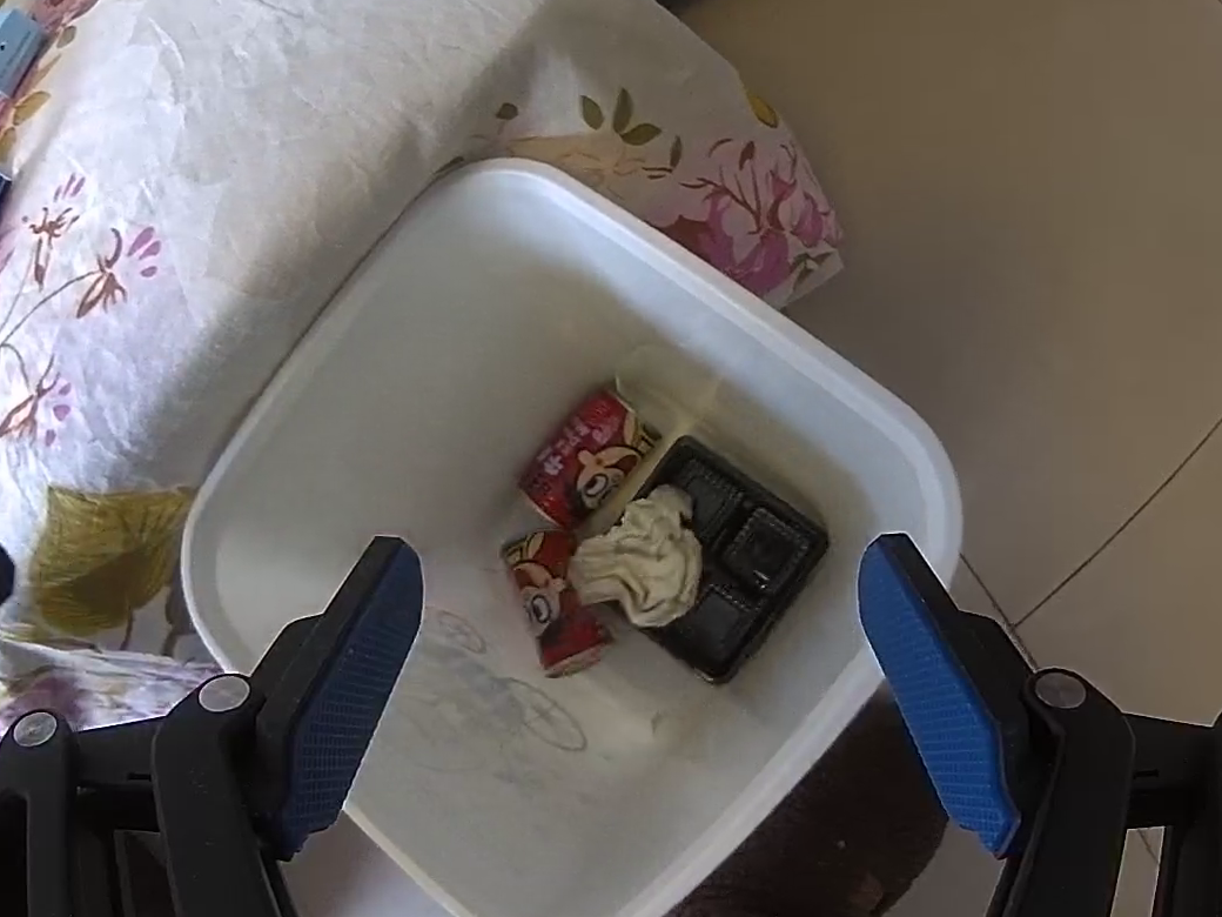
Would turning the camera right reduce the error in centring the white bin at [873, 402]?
yes
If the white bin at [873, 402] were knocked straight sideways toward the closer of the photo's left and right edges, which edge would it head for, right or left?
right
